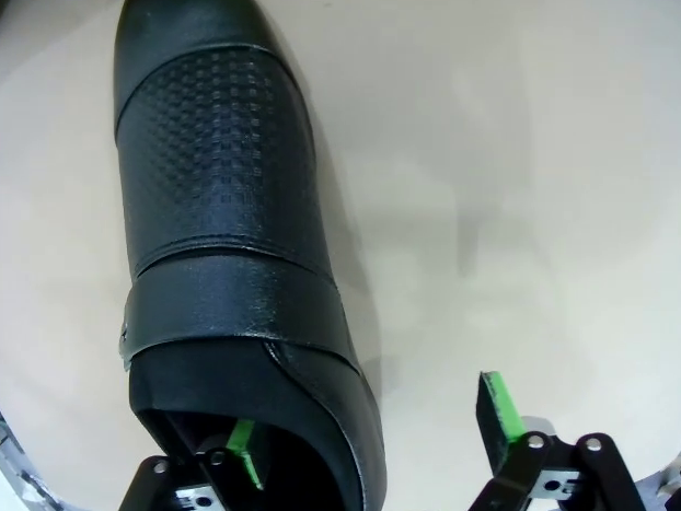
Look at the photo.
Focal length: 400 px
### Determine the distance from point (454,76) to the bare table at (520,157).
46 mm

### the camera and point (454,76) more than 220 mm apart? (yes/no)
No

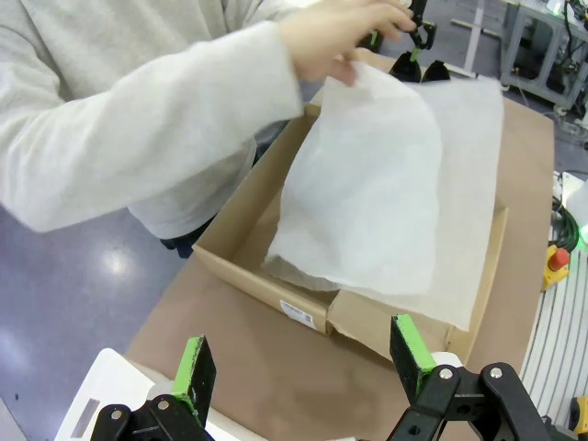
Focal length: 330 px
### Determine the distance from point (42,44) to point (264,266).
470 mm

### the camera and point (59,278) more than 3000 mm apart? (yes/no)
No

